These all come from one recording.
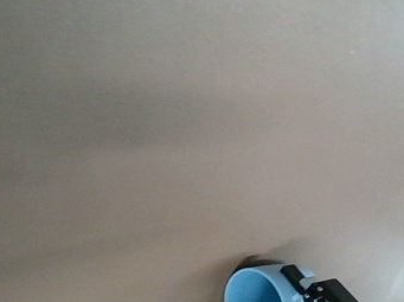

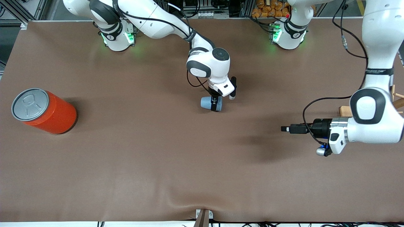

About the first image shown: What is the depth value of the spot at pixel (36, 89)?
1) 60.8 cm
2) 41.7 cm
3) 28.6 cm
3)
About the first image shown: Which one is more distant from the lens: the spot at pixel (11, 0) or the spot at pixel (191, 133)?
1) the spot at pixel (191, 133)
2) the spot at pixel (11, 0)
1)
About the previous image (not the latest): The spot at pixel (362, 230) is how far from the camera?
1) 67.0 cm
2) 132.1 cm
1)
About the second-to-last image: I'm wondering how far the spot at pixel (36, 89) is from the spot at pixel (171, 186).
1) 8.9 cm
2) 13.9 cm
2)
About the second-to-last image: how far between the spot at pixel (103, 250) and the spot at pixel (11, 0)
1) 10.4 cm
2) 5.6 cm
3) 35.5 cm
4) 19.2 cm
4)
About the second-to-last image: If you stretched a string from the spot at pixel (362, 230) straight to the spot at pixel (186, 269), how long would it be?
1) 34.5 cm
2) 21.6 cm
1)
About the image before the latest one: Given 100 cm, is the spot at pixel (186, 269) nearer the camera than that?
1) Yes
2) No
1)
